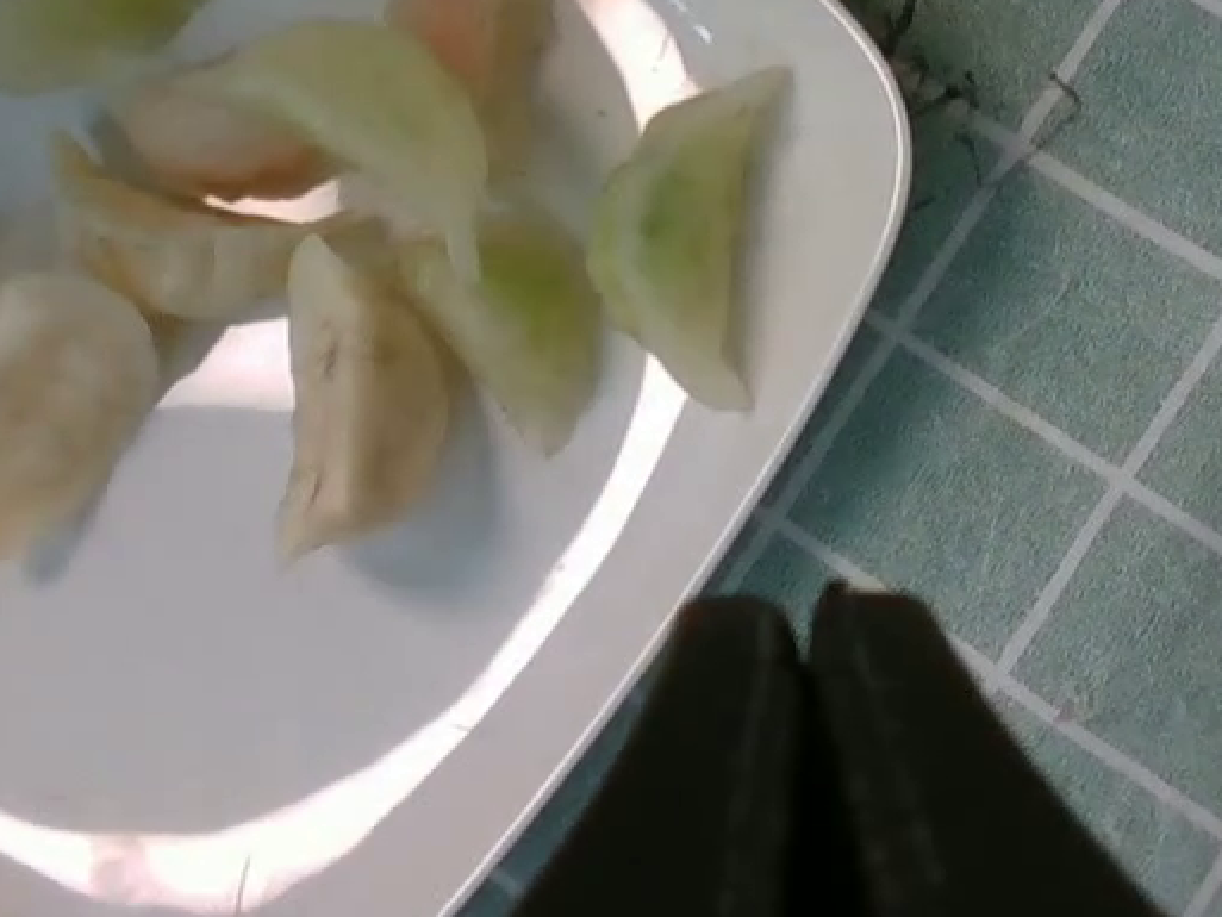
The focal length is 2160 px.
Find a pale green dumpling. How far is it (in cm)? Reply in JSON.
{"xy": [663, 251], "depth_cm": 37.4}
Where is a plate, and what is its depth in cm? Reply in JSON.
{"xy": [144, 775], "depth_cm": 39.0}
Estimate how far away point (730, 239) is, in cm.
37.6
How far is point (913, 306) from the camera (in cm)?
38.3
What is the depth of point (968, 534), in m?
0.376
